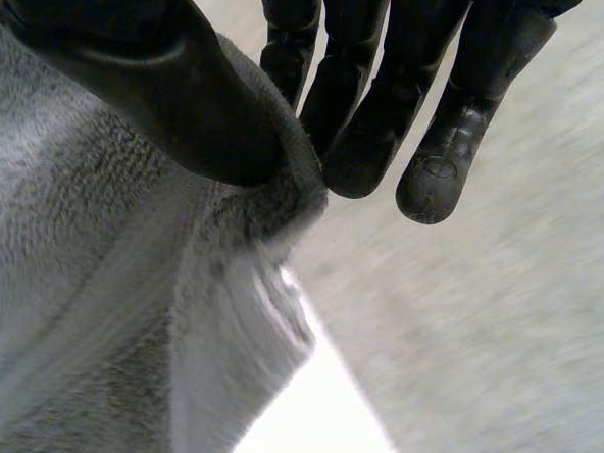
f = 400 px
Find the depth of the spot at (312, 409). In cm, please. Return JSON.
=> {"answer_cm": 61.2}
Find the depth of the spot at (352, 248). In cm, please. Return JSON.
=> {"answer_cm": 75.6}
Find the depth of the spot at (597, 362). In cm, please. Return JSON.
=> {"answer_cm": 60.1}
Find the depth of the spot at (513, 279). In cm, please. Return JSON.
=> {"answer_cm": 64.4}
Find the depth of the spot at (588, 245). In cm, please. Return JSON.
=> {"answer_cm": 60.0}
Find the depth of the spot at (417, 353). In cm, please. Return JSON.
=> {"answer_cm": 71.4}
